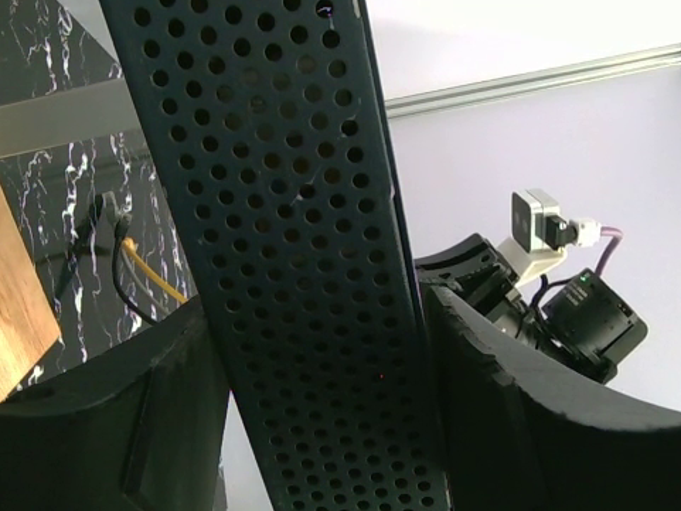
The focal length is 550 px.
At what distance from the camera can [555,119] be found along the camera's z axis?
3.388 ft

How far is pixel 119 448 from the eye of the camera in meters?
0.068

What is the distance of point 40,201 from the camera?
51.8 centimetres

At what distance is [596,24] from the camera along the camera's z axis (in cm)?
89.1

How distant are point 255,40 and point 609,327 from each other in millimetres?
430

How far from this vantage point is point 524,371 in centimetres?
8.8

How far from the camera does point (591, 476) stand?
0.057 meters

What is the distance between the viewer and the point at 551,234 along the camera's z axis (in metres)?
0.410

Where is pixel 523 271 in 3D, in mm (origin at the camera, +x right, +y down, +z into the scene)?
(140, 12, 422)

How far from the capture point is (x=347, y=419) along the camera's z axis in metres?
0.121

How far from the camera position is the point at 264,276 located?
10.7 cm

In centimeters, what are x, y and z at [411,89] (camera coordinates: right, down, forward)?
(13.1, -30.6, 100.4)

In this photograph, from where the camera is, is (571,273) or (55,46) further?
(571,273)

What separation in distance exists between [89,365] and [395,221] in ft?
0.189

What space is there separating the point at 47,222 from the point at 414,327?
51.1cm

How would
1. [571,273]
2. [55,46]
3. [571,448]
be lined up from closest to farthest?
[571,448], [55,46], [571,273]

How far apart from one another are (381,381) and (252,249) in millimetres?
39

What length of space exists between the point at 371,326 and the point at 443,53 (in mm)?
873

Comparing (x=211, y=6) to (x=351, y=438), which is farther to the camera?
(x=351, y=438)

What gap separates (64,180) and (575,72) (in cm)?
89.7

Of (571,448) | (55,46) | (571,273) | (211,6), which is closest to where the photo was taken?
(571,448)

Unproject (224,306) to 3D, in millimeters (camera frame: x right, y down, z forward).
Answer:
(-23, 10, 110)

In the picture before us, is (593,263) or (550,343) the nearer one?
(550,343)
